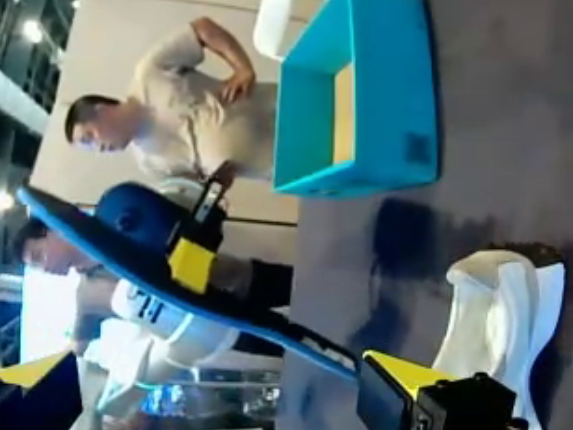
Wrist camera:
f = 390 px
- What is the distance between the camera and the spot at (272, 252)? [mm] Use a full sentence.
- Along the camera's viewing axis, the spot at (272, 252) is 2178 mm out.
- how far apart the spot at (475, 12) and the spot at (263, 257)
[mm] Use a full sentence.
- Between the spot at (475, 12) and the spot at (263, 257), the distance is 1835 mm.
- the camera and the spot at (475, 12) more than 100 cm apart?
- no
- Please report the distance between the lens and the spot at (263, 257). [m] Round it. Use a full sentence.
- The spot at (263, 257) lies at roughly 2.16 m from the camera.
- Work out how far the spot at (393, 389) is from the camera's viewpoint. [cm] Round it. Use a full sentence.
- From the lens, the spot at (393, 389) is about 10 cm away.
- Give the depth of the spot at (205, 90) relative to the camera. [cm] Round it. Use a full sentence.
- The spot at (205, 90) has a depth from the camera of 125 cm.
